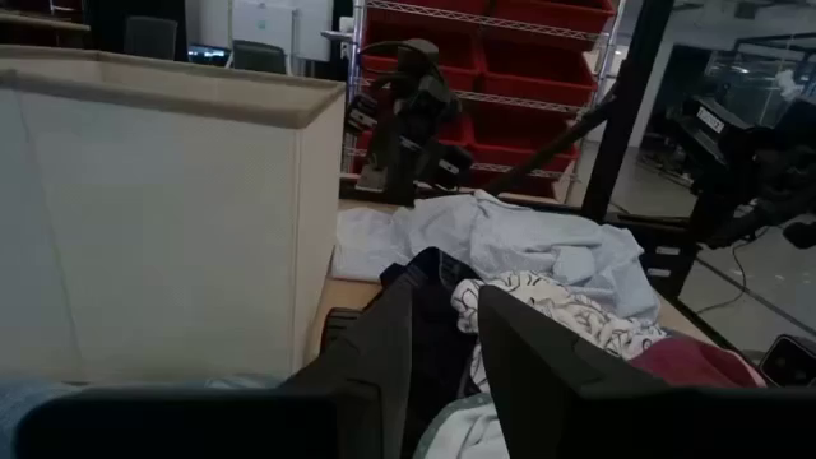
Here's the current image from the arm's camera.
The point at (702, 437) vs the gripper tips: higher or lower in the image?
Lower

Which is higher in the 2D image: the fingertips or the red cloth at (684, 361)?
The fingertips

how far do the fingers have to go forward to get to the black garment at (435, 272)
29.1 cm

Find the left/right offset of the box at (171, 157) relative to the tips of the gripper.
Left 13.4 cm

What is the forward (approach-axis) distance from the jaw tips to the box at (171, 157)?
11.4 cm

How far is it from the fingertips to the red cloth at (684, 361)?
25.1 cm

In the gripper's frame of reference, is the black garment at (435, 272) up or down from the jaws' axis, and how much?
Down 12.8 cm

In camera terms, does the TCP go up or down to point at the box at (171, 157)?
Up

